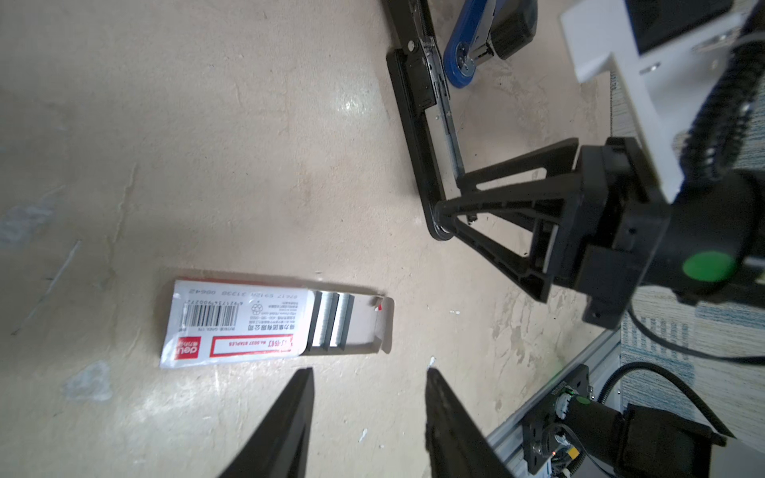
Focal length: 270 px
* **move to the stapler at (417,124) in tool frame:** 4.3 centimetres to the right / 6.3 centimetres up / 16.8 centimetres forward
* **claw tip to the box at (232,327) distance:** 8.6 centimetres
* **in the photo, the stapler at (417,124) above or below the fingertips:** above
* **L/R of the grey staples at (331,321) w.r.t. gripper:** left
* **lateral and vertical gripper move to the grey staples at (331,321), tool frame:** 2.2 centimetres to the left / 4.3 centimetres down
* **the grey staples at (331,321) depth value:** 17.9 centimetres
